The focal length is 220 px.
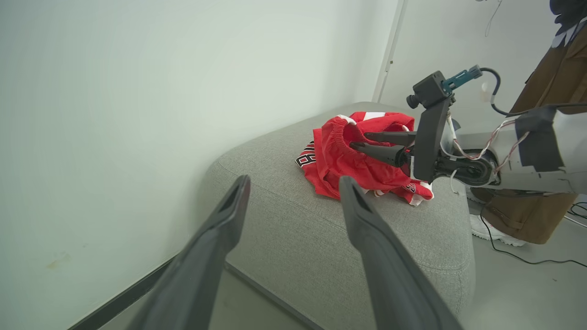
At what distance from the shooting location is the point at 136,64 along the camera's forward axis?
343 millimetres

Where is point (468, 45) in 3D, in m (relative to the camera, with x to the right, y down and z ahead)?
(0.825, -0.615, 1.011)

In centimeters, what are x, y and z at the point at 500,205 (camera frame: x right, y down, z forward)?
(80.4, 11.9, 84.0)

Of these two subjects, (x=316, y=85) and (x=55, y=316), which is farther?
(x=316, y=85)

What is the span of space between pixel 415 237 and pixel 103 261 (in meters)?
0.566

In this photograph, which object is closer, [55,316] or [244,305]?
[55,316]

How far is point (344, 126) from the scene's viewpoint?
13.19 inches

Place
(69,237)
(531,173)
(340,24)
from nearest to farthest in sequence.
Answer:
(531,173), (69,237), (340,24)

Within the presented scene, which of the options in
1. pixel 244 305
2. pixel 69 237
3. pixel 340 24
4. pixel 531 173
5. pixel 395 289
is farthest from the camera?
pixel 340 24

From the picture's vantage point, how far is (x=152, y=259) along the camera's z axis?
20.30 inches

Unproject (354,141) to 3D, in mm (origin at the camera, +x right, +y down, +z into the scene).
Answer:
(93, -51, 347)

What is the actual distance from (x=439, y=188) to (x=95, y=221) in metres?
0.649

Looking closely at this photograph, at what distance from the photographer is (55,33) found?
0.824ft

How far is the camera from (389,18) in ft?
3.730

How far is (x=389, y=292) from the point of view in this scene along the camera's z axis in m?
0.072

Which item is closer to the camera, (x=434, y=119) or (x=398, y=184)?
(x=434, y=119)

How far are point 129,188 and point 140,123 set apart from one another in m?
0.124

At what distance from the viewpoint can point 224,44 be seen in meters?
0.461

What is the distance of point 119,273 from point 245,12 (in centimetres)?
61.8

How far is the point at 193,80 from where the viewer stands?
0.435m

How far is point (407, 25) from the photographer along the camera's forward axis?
1.103 meters

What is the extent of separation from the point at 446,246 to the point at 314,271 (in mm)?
213

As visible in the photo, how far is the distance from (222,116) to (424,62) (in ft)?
3.658
